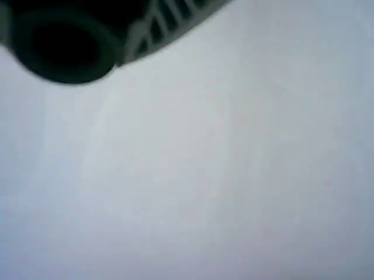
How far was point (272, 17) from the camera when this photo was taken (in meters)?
0.22

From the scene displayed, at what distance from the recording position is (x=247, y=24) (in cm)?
22.6
